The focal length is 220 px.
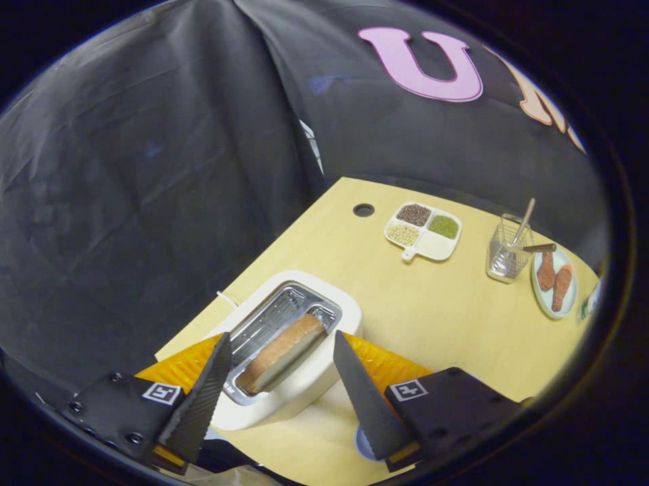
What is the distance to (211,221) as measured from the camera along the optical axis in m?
0.59

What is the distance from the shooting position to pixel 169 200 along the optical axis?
47.3cm

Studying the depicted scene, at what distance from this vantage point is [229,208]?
61.8cm

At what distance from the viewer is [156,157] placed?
0.40 metres

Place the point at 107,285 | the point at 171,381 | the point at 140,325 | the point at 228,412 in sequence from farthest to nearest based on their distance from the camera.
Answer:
1. the point at 140,325
2. the point at 107,285
3. the point at 228,412
4. the point at 171,381

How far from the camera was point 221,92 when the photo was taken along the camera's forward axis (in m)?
0.43

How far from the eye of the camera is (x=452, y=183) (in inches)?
21.80

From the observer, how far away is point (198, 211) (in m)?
0.55

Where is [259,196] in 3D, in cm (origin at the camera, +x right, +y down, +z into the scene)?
(-20.3, -17.3, 67.6)

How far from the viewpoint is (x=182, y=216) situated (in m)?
0.52

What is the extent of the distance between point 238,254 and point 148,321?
1.417ft

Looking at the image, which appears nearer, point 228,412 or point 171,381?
point 171,381

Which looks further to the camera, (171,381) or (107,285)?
(107,285)

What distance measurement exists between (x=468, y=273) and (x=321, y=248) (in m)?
0.32

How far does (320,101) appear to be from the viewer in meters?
0.54

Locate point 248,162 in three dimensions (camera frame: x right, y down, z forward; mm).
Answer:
(-218, -282, 597)

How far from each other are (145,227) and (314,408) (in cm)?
60.7

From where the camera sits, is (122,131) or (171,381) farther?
(122,131)

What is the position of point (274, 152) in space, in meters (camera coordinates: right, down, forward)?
(-0.147, -0.329, 0.629)

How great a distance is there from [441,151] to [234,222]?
65.9cm

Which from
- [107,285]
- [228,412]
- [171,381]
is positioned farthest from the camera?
[107,285]

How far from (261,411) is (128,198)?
1.923ft

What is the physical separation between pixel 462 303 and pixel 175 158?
73.6cm
